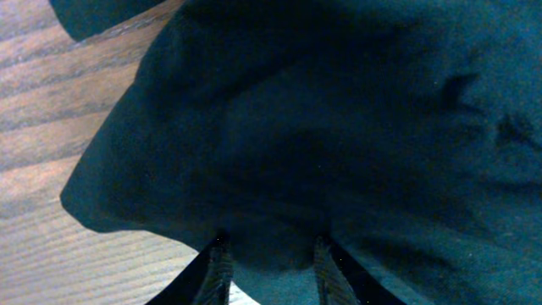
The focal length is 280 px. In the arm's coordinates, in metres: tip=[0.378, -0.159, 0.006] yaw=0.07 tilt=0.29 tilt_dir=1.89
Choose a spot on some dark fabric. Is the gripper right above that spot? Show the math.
Dark fabric: at (317, 117)
Where the gripper would land: (273, 233)
Error right in the picture ≈ 0.015 m
Error up in the picture ≈ 0.045 m
Picture right, in the arm's axes = (cos(yaw), sin(yaw)) = (cos(0.07), sin(0.07)) = (0.998, 0.070)
Picture up, in the arm's axes = (-sin(yaw), cos(yaw)) = (-0.070, 0.998)
Move = error right × picture right + error up × picture up = 0.015 × (0.998, 0.070) + 0.045 × (-0.070, 0.998) = (0.012, 0.046) m
New position = tip + move = (0.378, -0.159) + (0.012, 0.046) = (0.390, -0.113) m
Length of the move = √(0.012² + 0.046²) = 0.048 m
Lined up (within 0.02 m)? 0.048 ≥ 0.02, so no
